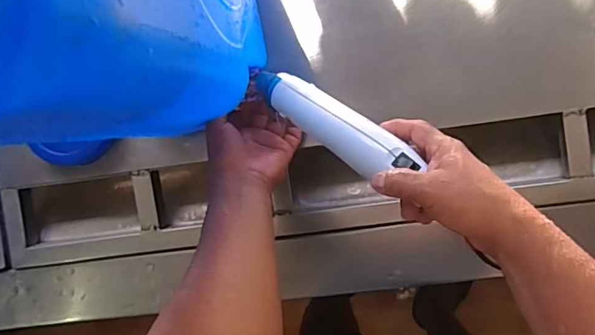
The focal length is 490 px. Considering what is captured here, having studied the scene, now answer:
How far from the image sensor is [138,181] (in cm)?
64.6

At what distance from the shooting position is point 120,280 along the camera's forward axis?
65.6cm

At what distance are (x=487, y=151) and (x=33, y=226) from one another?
2.061ft

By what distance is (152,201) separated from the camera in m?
0.65

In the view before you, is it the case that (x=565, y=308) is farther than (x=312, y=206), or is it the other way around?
(x=312, y=206)

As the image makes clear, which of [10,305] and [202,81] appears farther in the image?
[10,305]

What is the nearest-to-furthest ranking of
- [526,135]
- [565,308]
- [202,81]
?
[565,308]
[202,81]
[526,135]

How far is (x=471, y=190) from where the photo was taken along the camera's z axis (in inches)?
14.10

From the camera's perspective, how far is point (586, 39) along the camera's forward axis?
527mm

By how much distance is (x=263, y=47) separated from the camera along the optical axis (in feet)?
1.88

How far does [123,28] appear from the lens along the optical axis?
0.824 ft

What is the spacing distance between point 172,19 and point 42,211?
1.711 ft

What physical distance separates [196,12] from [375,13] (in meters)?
0.29

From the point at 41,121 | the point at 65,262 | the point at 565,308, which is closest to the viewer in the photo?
the point at 41,121

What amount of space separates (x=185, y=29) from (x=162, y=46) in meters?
0.04

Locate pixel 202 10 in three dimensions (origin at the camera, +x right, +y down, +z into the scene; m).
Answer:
(-0.068, -0.114, 0.356)

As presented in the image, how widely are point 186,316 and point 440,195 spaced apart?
207 millimetres

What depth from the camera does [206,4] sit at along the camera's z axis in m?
0.36

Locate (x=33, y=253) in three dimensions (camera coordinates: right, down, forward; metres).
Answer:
(-0.359, 0.116, 0.699)

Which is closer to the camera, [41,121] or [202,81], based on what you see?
[41,121]

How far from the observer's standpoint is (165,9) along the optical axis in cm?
30.0

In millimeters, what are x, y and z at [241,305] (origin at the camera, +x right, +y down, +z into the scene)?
(-40, 101, 370)

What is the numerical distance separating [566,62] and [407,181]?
0.30 meters
